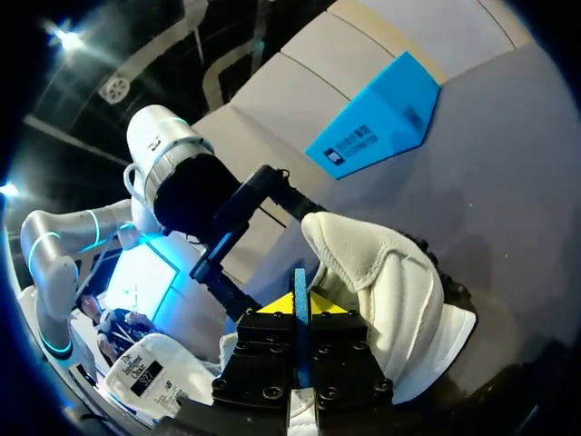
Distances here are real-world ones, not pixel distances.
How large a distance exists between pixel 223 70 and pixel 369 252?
5.140 m

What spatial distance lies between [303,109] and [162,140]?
186.7 centimetres

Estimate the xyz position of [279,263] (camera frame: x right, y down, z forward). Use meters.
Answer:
(-0.069, 0.118, 0.546)

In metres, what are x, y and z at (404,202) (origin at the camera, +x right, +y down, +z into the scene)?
(0.140, -0.029, 0.236)

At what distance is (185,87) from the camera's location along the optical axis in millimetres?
2826

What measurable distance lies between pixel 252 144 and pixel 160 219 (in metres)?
1.717

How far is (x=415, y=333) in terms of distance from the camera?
7.1 cm

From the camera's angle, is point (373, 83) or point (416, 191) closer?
point (416, 191)

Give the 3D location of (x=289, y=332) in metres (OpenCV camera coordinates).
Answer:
(-0.006, 0.047, 0.073)

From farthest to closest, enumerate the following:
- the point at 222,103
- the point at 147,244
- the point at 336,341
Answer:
1. the point at 222,103
2. the point at 147,244
3. the point at 336,341

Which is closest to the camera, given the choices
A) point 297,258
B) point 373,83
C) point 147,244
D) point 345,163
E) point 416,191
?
point 416,191

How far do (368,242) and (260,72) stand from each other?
219.5cm

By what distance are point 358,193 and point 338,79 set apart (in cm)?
185.2

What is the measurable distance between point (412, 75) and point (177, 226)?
51.3 cm

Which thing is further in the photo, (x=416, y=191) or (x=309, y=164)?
(x=309, y=164)

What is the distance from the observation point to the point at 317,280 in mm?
123

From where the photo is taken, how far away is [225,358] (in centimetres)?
9.3

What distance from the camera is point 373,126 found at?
31.9 cm

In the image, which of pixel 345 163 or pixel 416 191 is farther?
pixel 345 163

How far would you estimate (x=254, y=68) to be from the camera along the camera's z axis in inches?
133.89

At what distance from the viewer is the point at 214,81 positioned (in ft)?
10.677

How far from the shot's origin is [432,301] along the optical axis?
7.6 cm

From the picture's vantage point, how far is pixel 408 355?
2.72 inches
